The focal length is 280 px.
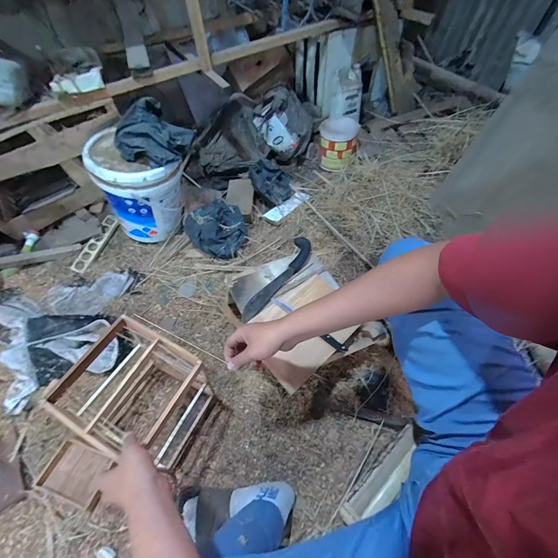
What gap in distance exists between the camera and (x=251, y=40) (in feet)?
4.737

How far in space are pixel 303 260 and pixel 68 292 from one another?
2.754 feet

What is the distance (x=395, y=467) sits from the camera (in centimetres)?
54.1

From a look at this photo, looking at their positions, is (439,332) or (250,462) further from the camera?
(250,462)

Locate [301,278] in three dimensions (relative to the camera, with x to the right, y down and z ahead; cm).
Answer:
(6.8, -0.1, 86.9)

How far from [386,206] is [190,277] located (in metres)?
0.834

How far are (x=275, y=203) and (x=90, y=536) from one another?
3.872 feet

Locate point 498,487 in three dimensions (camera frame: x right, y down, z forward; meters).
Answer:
(0.167, 0.159, 0.216)

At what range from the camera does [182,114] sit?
1.543 m

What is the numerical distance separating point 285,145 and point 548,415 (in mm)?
1383

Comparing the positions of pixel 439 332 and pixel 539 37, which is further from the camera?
pixel 539 37

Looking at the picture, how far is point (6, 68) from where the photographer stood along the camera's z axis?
813 mm

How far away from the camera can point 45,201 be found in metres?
1.132

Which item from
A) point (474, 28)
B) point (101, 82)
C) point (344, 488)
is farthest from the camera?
point (474, 28)

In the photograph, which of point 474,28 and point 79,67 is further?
point 474,28

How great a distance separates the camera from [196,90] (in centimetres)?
147.7

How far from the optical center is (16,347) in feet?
2.630

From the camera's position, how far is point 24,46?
3.770ft

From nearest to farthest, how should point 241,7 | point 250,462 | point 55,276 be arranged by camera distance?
point 250,462 < point 55,276 < point 241,7

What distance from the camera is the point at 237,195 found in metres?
1.329

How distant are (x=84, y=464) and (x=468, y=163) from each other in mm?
1671

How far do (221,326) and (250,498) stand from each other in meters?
0.487

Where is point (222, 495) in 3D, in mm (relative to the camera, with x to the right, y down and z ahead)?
(-138, 529, 695)
